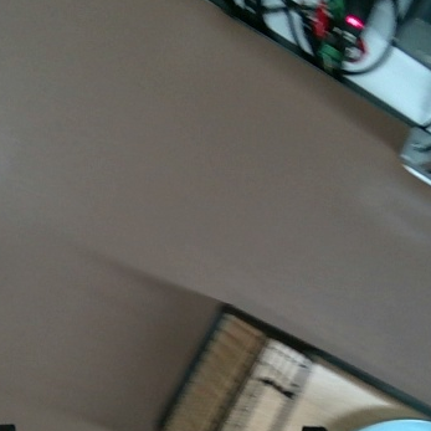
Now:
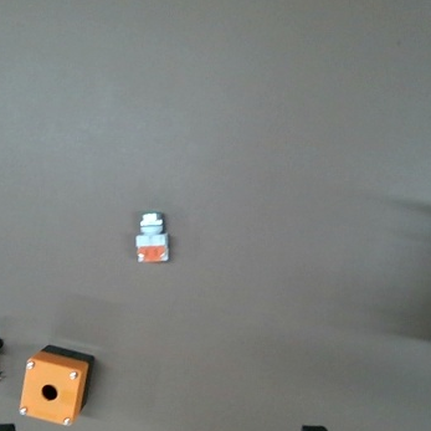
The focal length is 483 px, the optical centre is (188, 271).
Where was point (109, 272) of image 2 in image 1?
out of view
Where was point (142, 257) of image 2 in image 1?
out of view
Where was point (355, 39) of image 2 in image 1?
[91, 67]
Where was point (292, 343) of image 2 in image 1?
out of view
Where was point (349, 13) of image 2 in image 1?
[90, 37]
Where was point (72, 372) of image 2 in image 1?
out of view
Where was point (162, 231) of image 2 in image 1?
out of view
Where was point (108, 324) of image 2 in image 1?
out of view
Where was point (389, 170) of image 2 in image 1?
[98, 221]
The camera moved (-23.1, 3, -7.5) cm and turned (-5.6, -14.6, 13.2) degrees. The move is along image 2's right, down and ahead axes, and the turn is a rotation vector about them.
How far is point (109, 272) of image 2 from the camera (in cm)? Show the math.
Same point in image 1: out of view, so can't triangulate
Estimated depth ≈ 65.0 cm
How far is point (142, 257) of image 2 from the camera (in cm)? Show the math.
Same point in image 1: out of view, so can't triangulate
Estimated depth ≈ 61.4 cm
